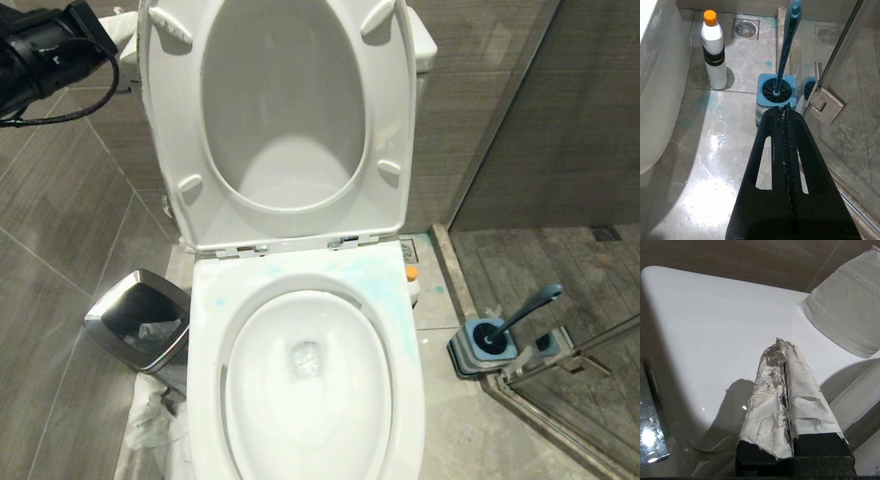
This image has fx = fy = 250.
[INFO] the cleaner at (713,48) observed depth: 67.9 centimetres
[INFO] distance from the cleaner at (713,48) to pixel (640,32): 27.7 centimetres
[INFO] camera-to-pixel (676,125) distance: 77.8 centimetres
